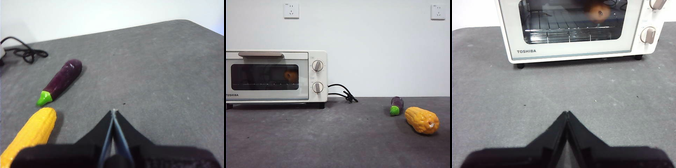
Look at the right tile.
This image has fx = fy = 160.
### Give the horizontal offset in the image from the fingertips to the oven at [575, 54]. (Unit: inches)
0.8 in to the right

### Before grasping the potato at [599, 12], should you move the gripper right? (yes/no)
yes

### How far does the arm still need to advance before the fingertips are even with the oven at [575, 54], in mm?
277 mm

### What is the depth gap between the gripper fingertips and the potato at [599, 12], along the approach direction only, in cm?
26.4 cm

